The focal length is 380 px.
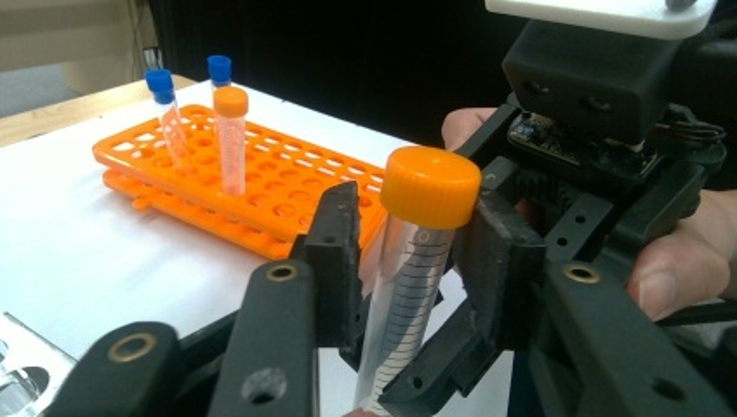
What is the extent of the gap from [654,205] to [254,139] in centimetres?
32.4

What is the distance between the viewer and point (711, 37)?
0.09 meters

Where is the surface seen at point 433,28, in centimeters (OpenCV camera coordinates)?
(17.1, -47.0, 98.1)

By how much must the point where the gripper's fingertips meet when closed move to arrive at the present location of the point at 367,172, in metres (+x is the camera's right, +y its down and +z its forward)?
(-0.010, -0.034, 0.230)

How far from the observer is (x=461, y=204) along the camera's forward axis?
82mm

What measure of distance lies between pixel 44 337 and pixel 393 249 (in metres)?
0.25

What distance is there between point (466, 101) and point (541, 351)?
1.04 m

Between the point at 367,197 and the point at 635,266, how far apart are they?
0.725 feet

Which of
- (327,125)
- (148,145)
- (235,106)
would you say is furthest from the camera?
(327,125)

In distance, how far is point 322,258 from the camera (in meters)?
0.07

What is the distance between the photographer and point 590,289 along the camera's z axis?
0.06 meters

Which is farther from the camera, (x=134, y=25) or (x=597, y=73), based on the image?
(x=134, y=25)

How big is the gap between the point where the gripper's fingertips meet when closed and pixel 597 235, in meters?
0.06

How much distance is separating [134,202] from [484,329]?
1.046 ft

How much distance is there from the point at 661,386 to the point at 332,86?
4.062 ft

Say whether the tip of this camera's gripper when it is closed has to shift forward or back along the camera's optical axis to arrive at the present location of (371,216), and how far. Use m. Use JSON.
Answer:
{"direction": "forward", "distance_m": 0.181}

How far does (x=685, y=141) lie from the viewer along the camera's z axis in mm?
113

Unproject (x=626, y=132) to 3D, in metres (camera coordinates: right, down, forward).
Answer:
(0.072, -0.021, 0.104)

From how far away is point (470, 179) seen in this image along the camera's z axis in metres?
0.08

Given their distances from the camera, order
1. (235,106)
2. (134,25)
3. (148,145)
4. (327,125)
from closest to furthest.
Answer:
(235,106) → (148,145) → (327,125) → (134,25)

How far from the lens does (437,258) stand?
88 millimetres

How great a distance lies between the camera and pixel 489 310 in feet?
0.25

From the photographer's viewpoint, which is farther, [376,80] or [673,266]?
[376,80]

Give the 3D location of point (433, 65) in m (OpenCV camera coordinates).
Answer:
(0.178, -0.391, 1.025)

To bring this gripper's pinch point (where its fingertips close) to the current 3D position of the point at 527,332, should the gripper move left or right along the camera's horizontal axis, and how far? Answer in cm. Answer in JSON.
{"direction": "right", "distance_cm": 2.2}

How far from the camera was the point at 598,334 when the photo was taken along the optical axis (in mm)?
53

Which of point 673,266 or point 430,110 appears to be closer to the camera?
point 673,266
